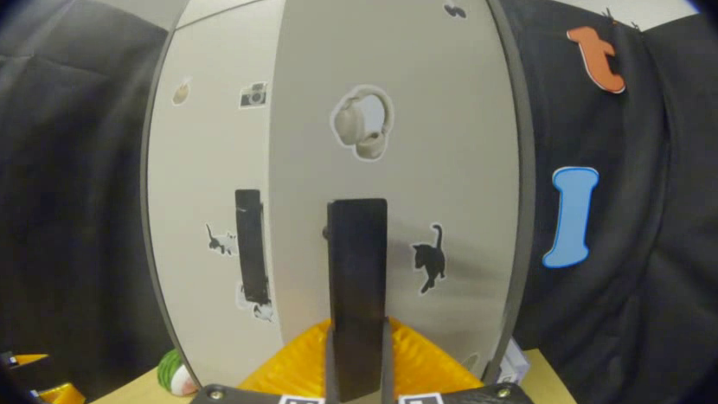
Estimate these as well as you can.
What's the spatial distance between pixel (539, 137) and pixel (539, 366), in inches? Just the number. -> 29.7
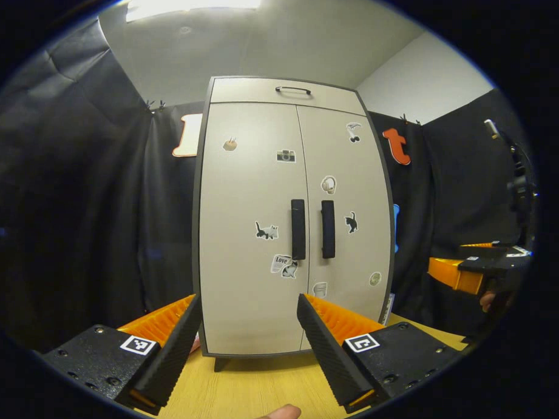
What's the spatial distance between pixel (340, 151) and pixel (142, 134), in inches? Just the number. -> 37.5
